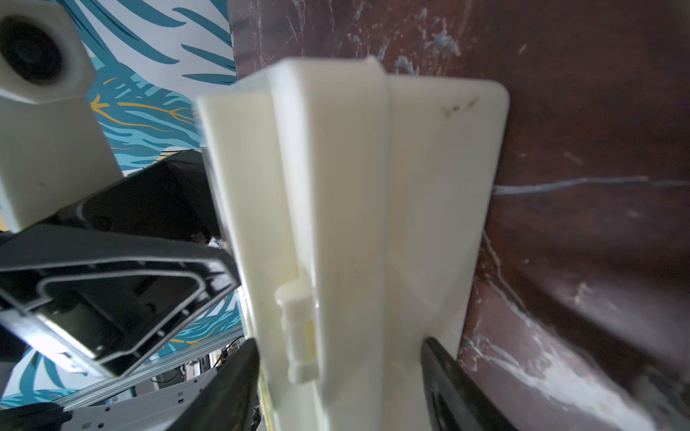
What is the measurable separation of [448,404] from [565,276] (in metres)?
0.053

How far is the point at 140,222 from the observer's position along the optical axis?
13.2 cm

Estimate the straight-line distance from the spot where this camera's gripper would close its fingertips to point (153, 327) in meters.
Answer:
0.081

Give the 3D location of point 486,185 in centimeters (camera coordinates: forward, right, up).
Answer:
(8.7, 5.3, 0.9)

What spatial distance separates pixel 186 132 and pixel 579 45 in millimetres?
598

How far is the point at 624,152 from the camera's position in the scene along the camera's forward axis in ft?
0.200

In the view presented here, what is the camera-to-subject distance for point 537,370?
0.091 meters

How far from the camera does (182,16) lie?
42.9 centimetres

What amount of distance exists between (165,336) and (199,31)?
532mm

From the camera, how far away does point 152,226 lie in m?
0.139

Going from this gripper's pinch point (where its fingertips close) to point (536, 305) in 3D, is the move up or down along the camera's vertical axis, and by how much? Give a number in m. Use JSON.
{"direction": "up", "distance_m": 0.020}

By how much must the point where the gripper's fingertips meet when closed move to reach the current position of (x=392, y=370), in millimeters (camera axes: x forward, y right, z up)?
(1, 21, -8)

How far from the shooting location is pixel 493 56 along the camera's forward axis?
0.268ft

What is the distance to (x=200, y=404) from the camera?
0.210 ft

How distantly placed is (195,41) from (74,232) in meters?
0.504

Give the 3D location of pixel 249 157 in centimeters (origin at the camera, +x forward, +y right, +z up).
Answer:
(6.4, -2.3, 1.3)

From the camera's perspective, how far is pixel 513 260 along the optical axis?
9.0 cm

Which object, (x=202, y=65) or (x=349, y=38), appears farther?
(x=202, y=65)

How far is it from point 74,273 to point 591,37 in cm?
17.0

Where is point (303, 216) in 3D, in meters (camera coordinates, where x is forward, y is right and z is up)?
(0.064, -0.009, -0.001)

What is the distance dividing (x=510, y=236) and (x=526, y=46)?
5.8cm

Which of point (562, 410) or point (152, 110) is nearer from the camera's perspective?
point (562, 410)

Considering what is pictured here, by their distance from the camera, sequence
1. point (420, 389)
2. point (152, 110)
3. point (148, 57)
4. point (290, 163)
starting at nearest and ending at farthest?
point (290, 163)
point (420, 389)
point (148, 57)
point (152, 110)

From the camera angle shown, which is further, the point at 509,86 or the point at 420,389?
the point at 420,389

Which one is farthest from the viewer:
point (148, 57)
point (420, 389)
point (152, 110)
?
point (152, 110)

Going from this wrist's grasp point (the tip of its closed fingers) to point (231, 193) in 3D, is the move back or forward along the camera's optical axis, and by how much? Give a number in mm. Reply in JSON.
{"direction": "back", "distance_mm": 30}

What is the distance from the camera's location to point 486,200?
3.53 inches
